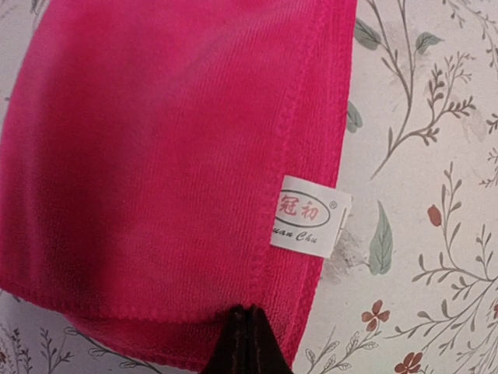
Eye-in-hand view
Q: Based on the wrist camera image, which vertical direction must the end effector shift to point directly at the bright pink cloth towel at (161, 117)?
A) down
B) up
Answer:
B
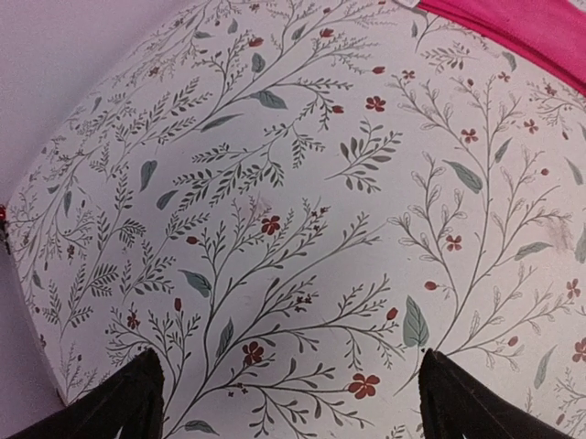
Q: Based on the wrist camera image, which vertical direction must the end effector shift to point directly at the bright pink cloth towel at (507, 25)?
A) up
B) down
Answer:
A
